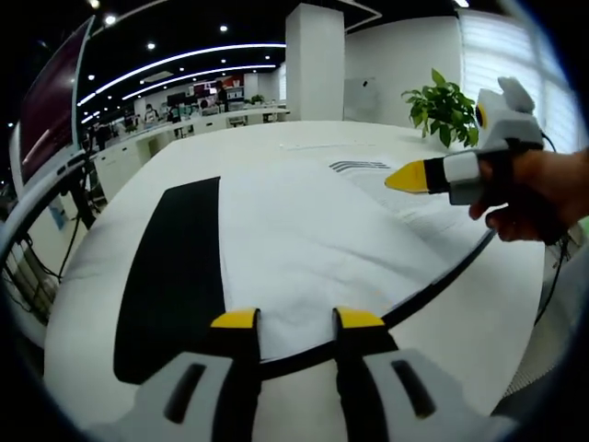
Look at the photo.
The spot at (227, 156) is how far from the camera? 17.1in
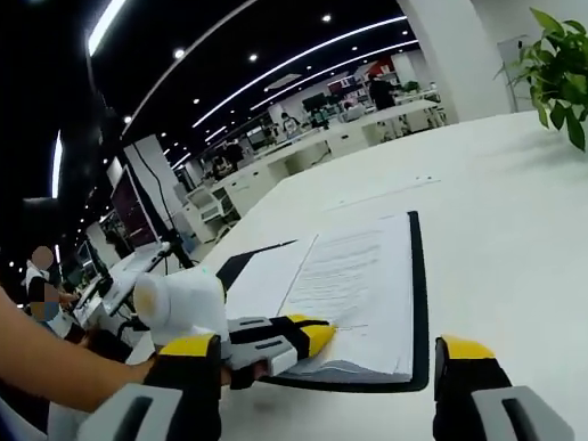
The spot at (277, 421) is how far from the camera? 7.1in
